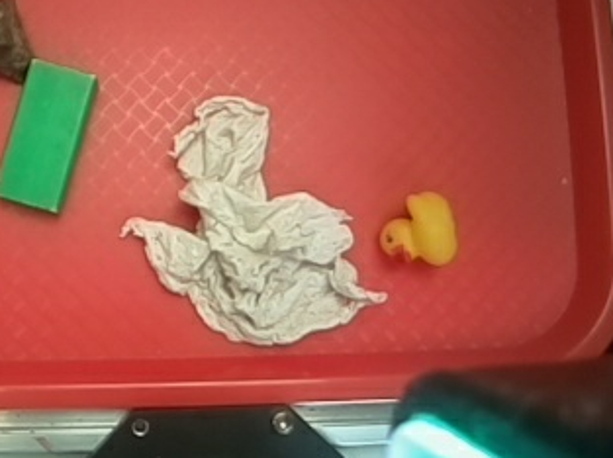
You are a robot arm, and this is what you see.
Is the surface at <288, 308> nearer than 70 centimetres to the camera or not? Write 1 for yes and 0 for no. 1
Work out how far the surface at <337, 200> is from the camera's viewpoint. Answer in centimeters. 30
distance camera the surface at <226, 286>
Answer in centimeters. 27
